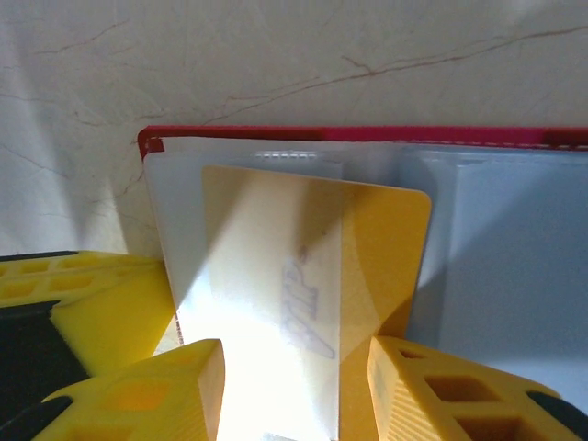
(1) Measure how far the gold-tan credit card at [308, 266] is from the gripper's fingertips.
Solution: 2.4cm
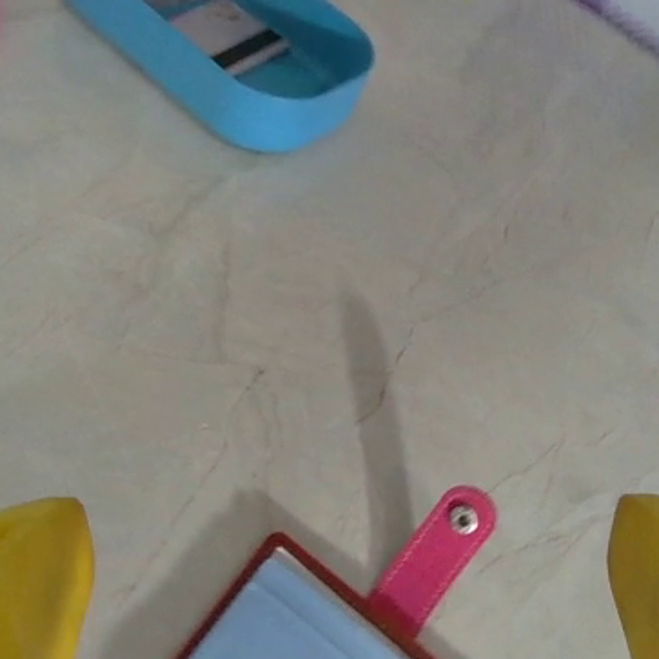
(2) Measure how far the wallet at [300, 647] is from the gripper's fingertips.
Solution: 16.5cm
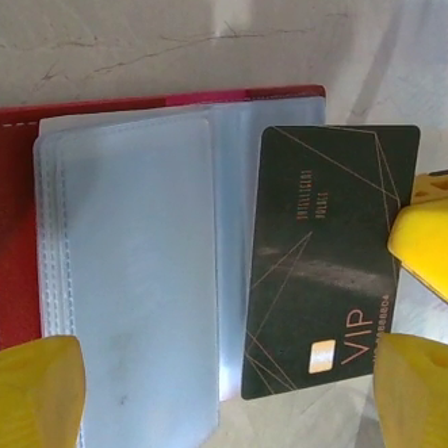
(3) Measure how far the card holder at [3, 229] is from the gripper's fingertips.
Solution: 4.9cm
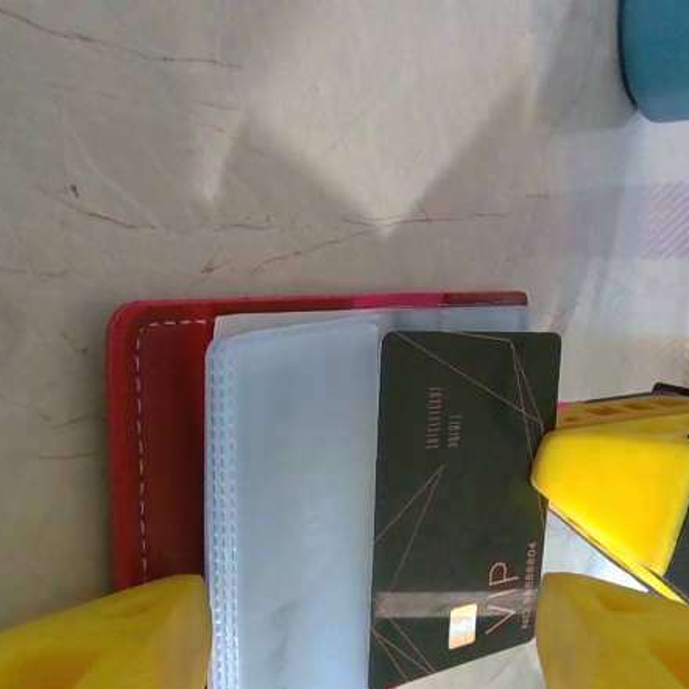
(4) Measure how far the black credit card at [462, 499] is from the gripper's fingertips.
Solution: 5.8cm
